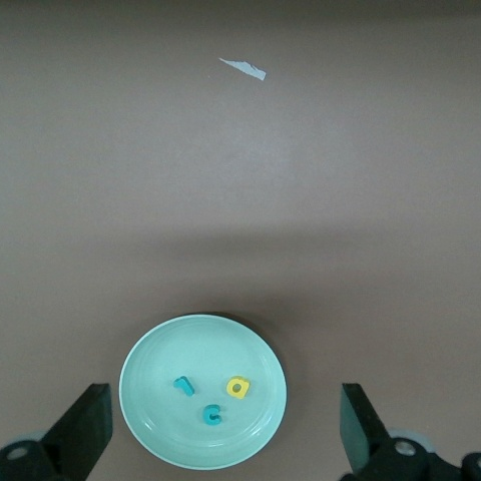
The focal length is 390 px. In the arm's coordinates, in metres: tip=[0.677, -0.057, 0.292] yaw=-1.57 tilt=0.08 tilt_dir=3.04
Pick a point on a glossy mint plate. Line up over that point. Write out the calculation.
Glossy mint plate: pixel (204, 426)
Spot straight below the gripper: (244, 255)
Offset right in the image ≈ -0.055 m
Offset up in the image ≈ -0.215 m
Image right, in the arm's axes = (cos(yaw), sin(yaw)) = (cos(-1.57), sin(-1.57)) = (0.001, -1.000)
Image up, in the arm's axes = (-sin(yaw), cos(yaw)) = (1.000, 0.001)
Move = offset right · image right + offset up · image up = -0.055 · (0.001, -1.000) + (-0.215) · (1.000, 0.001) = (-0.215, 0.055) m
Target = tip + move = (0.677, -0.057) + (-0.215, 0.055) = (0.462, -0.002) m
Distance to move = √((-0.215)² + 0.055²) = 0.222 m
Lined up to begin with (within 0.02 m)? 0.222 ≥ 0.02, so no
